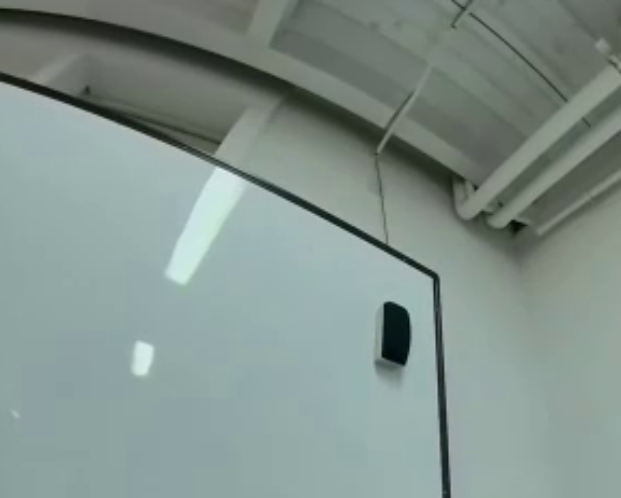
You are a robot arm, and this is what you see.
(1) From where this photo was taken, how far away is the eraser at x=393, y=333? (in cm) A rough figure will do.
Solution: Seen from the camera, the eraser at x=393, y=333 lies at a depth of 53 centimeters.
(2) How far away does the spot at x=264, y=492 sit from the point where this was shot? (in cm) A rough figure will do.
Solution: Measured from the camera, the spot at x=264, y=492 is 33 centimeters away.
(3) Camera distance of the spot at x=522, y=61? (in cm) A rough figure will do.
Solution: In this image, the depth of the spot at x=522, y=61 is roughly 134 centimeters.
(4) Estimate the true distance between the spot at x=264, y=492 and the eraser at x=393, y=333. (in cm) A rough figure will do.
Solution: The spot at x=264, y=492 and the eraser at x=393, y=333 are 32 centimeters apart.
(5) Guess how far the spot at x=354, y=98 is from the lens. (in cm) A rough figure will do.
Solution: The z-distance from the camera to the spot at x=354, y=98 is 150 centimeters.
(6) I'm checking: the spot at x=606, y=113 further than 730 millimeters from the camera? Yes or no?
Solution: yes
